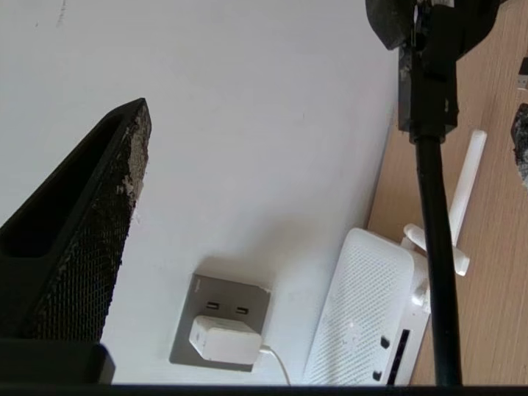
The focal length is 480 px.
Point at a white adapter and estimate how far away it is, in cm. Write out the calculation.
Location: (223, 339)
Opposite edges: (190, 335), (261, 345)
Size in pixels = sqrt((261 - 190)^2 + (345 - 335)^2) = 72 px
Actual size ≈ 7.1 cm
Distance from the camera = focal length * actual size / size in pixels = 480 * 7.1 / 72 = 47.3 cm
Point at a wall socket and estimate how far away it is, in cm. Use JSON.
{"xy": [223, 299], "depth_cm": 49.5}
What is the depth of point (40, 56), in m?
0.45
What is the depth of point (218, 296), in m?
0.49
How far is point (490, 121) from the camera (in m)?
0.46
